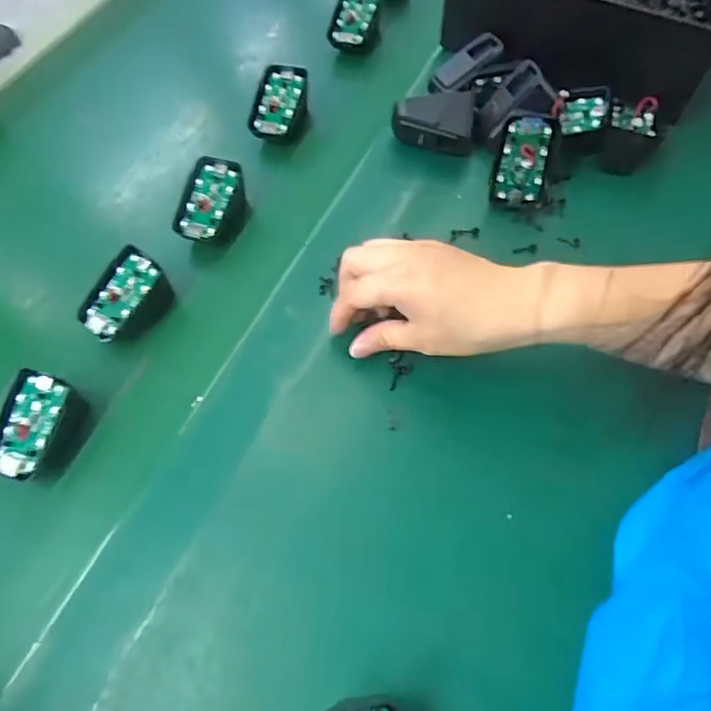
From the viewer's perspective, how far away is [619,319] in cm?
31.0

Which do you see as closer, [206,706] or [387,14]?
[206,706]

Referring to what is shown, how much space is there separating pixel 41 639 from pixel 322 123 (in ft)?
1.583

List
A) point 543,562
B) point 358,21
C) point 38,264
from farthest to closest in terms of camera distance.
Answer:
point 38,264 > point 358,21 > point 543,562

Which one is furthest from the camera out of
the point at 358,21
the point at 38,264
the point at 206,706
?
the point at 38,264

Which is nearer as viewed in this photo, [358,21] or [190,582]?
[190,582]

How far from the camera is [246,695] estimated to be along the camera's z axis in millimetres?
303

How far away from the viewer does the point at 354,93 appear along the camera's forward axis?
0.559 metres

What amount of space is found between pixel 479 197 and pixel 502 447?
0.213 meters

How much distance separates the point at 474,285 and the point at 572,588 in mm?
174

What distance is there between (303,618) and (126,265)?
0.271 m

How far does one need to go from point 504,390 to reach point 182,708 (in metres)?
0.260

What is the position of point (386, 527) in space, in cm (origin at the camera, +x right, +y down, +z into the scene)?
(1.8, 10.3, 34.7)

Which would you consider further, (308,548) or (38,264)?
(38,264)

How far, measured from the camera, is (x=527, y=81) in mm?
450

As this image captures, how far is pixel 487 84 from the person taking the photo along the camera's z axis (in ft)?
1.556

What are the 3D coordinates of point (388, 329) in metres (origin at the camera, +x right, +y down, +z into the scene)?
(0.021, -0.017, 0.361)

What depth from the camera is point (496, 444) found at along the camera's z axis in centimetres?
36.2

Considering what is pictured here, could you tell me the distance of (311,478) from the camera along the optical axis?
0.356m

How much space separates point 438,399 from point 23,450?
0.273 meters

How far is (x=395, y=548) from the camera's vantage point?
341 mm

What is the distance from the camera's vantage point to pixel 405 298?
32.8 cm

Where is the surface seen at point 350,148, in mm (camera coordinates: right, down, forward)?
(-6, -214, 569)
